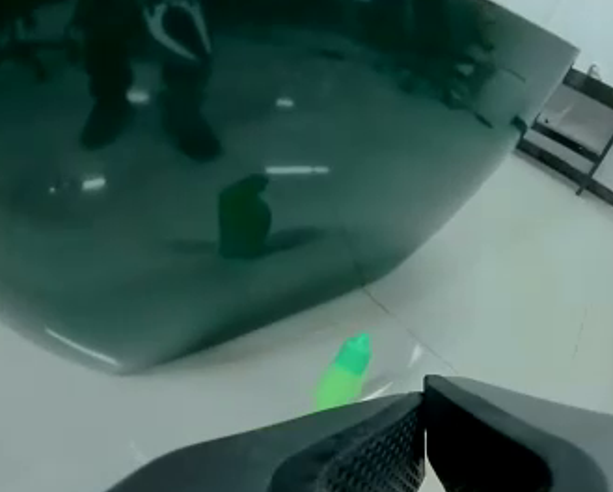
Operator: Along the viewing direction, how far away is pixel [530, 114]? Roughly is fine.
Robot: 36 cm.
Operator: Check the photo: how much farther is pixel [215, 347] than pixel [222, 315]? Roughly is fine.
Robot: 7 cm.
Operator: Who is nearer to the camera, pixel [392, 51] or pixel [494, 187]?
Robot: Pixel [392, 51].
